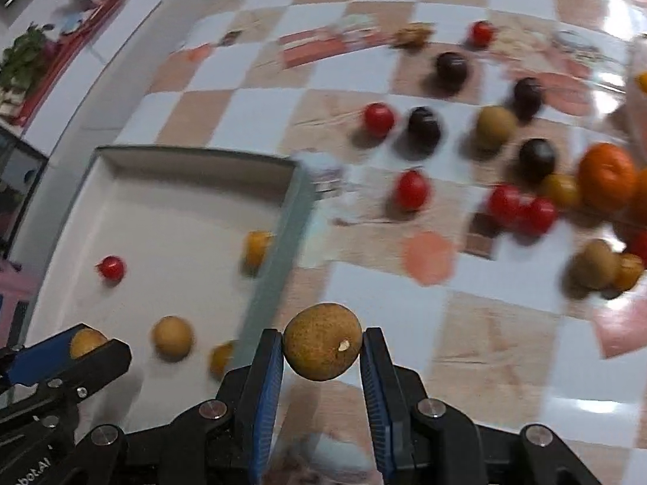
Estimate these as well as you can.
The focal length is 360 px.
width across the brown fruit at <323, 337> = 2.6 cm.
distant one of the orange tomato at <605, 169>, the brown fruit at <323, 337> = The orange tomato.
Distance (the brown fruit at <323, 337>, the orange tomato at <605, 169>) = 16.9 cm.
